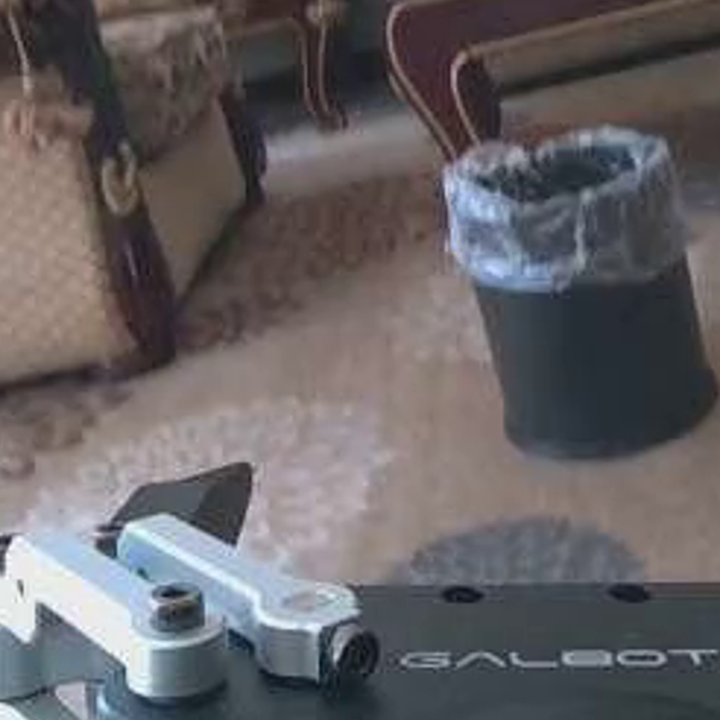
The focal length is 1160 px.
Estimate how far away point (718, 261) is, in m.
1.540
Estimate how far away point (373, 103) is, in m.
3.320
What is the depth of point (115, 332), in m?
1.595
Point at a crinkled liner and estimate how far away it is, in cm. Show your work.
Position in the image: (616, 232)
Edges: (451, 223), (678, 199)
Size in pixels = sqrt((678 - 451)^2 + (223 - 199)^2) = 228 px
True size: about 21.7 cm
Distance from the camera = focal length * true size / size in pixels = 1160 * 21.7 / 228 = 110.4 cm
